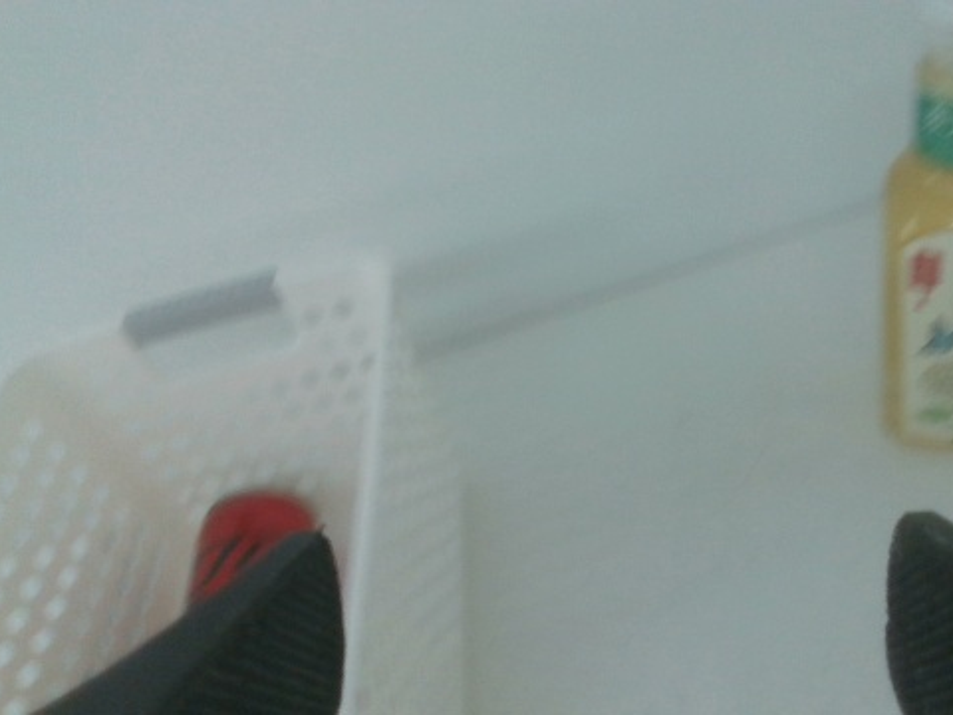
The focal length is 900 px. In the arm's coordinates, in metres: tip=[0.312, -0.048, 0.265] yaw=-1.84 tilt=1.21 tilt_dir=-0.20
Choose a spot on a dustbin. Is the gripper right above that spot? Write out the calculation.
Dustbin: at (380, 398)
Going straight down, the gripper lands: below the image
Offset right in the image ≈ -0.107 m
Offset up in the image ≈ 0.170 m
Image right, in the arm's axes = (cos(yaw), sin(yaw)) = (cos(-1.84), sin(-1.84)) = (-0.266, -0.964)
Image up, in the arm's axes = (-sin(yaw), cos(yaw)) = (0.964, -0.266)
Move = offset right * image right + offset up * image up = -0.107 * (-0.266, -0.964) + 0.170 * (0.964, -0.266) = (0.192, 0.058) m
Target = tip + move = (0.312, -0.048) + (0.192, 0.058) = (0.504, 0.010) m
Length of the move = sqrt(0.192^2 + 0.058^2) = 0.201 m
Lined up (within 0.02 m)? 0.201 >= 0.02, so no
